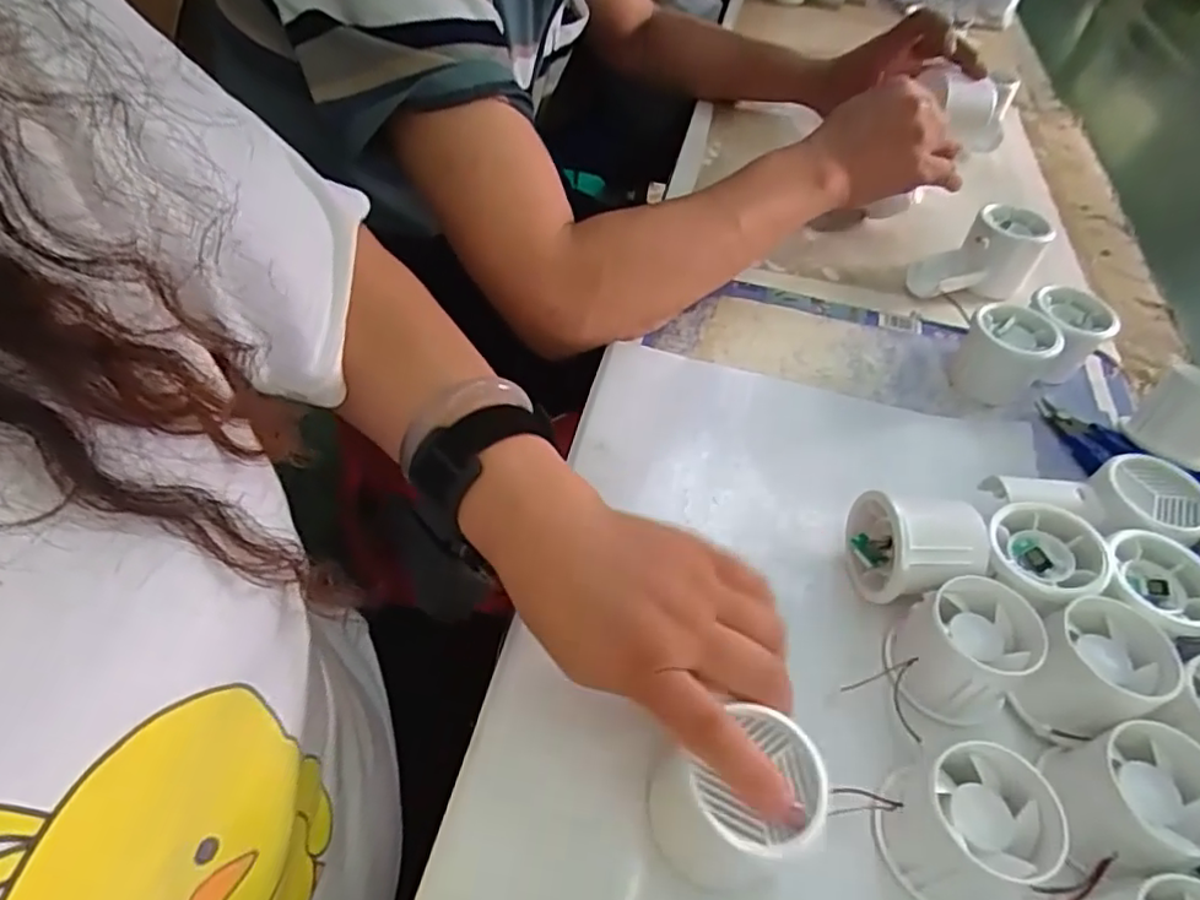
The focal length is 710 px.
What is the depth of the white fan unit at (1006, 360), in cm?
49.5
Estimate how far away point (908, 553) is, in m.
0.355
